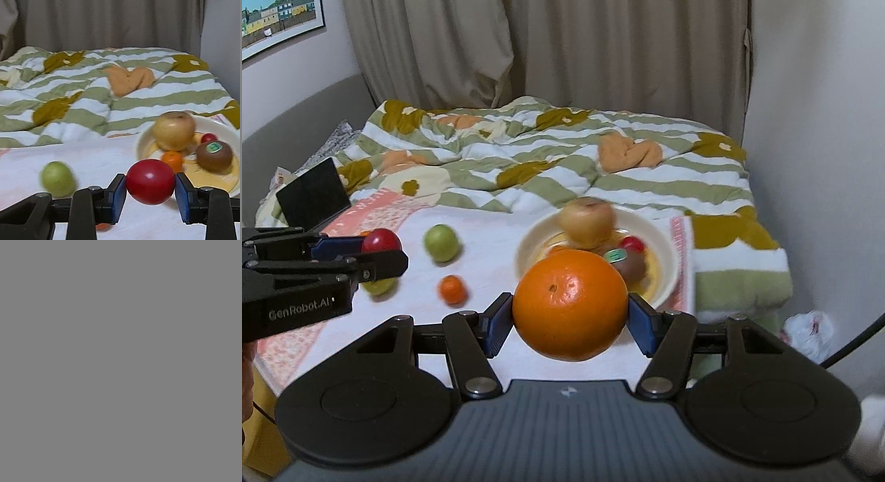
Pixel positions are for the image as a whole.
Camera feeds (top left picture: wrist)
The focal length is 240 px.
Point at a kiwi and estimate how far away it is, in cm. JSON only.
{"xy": [215, 155], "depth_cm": 36.3}
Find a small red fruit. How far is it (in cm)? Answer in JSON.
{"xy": [150, 181], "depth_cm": 14.0}
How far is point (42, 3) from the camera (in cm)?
114.8
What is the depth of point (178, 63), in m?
1.153
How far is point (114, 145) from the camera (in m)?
0.436
